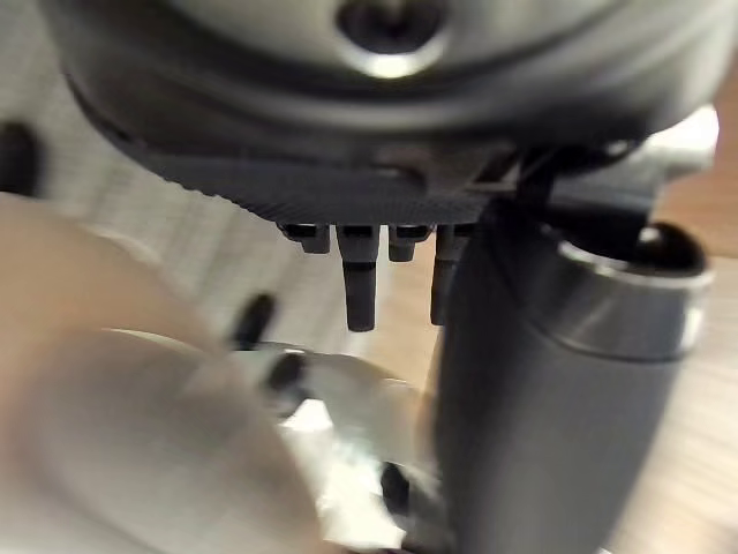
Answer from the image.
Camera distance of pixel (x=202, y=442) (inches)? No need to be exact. It's roughly 5 in from the lens.
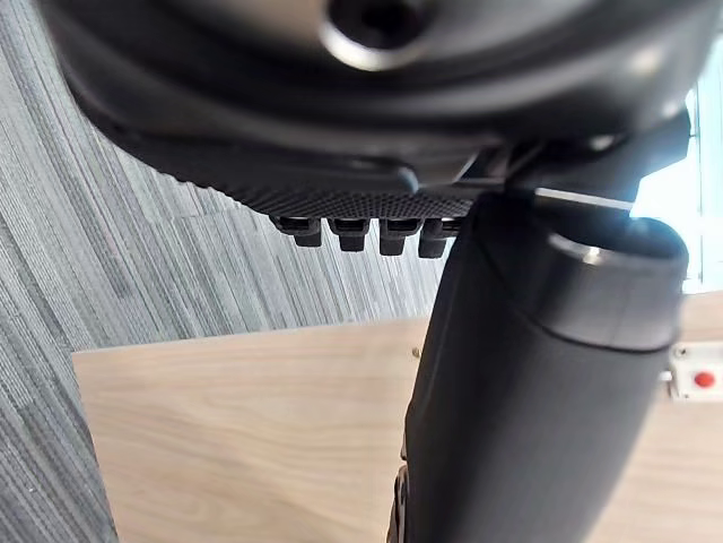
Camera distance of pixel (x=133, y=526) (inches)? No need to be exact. It's roughly 19 in from the lens.
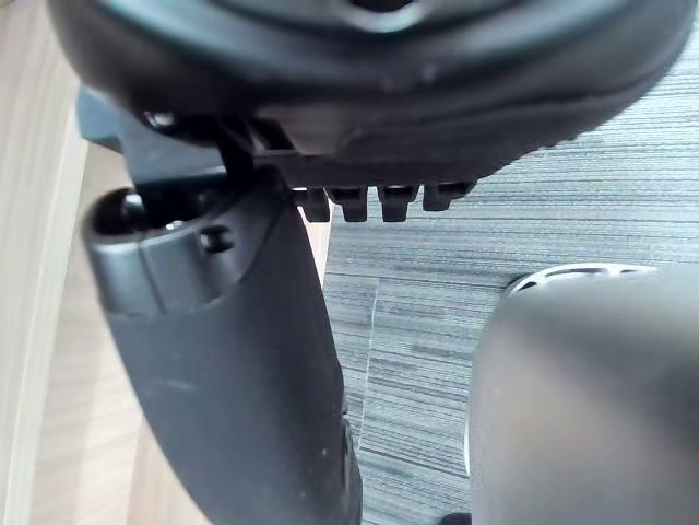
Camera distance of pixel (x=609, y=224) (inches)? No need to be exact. It's roughly 20 in from the lens.
